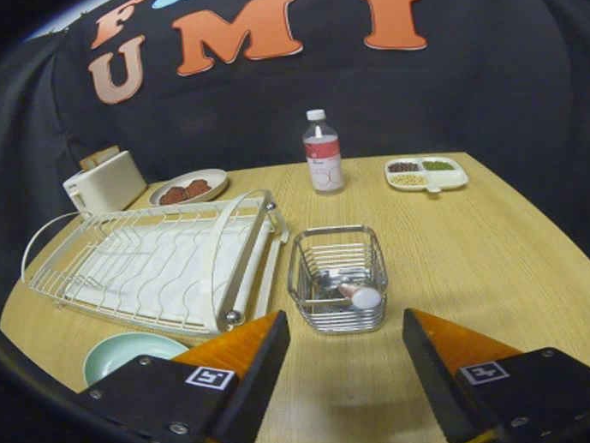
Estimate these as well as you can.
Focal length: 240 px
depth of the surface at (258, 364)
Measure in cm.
9.0 cm
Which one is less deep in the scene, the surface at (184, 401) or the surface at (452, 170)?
the surface at (184, 401)
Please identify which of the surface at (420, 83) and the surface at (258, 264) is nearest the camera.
the surface at (258, 264)
